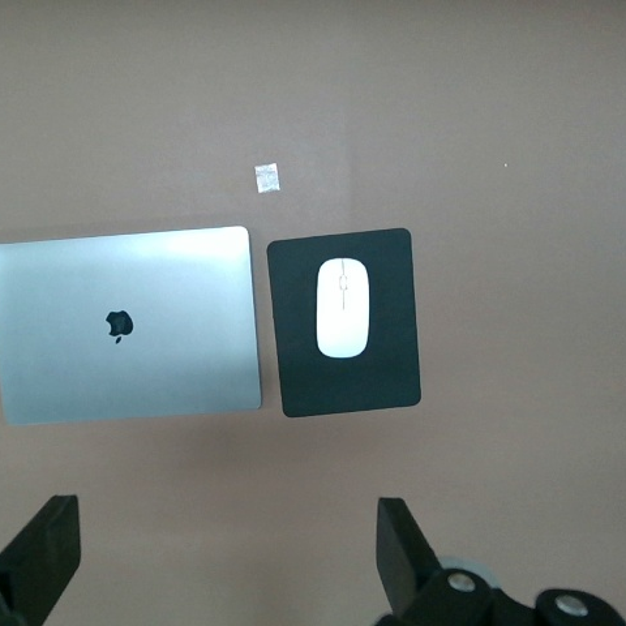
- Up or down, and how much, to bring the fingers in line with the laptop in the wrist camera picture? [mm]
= up: 17
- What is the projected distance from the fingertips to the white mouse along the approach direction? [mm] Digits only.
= 422
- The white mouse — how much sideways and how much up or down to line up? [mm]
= right: 103, up: 16
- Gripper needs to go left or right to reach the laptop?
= left
